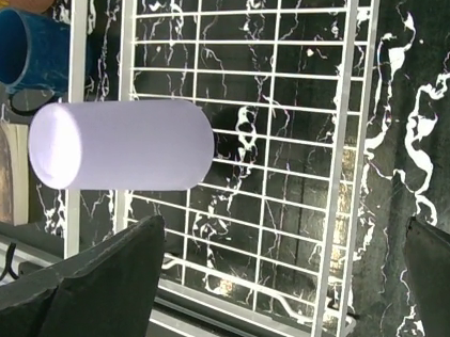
The arm's lateral step to align the jaws with the dark blue cup at (x=36, y=65) is 27.3 cm left.
Only counting the approach direction, the dark blue cup at (x=36, y=65) is forward of the fingertip plane by 30.8 cm.
